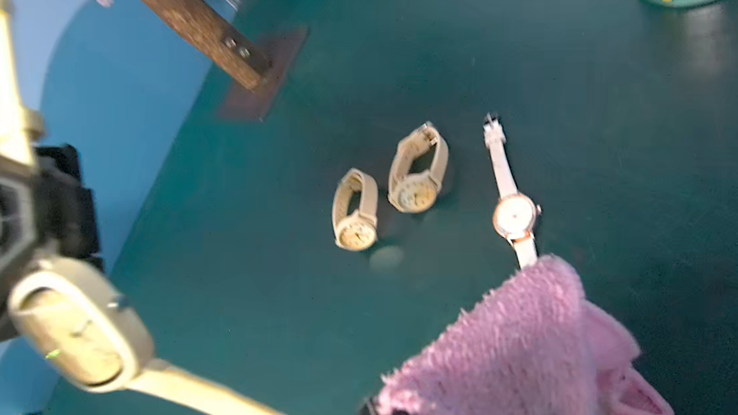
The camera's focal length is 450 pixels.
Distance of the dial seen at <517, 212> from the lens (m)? about 0.302 meters
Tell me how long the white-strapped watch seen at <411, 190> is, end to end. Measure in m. about 0.076 meters
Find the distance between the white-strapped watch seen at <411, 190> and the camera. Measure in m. about 0.347 meters
